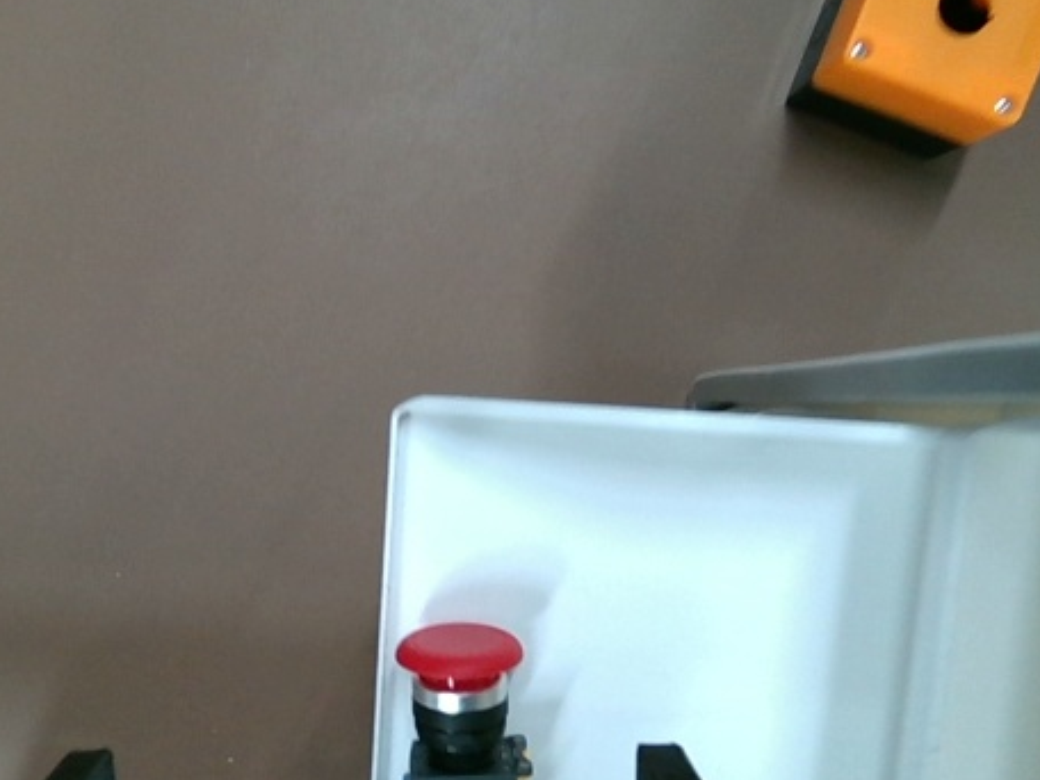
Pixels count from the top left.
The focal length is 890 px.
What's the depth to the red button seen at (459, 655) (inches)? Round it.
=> 10 inches
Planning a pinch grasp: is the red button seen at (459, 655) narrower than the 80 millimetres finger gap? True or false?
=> true
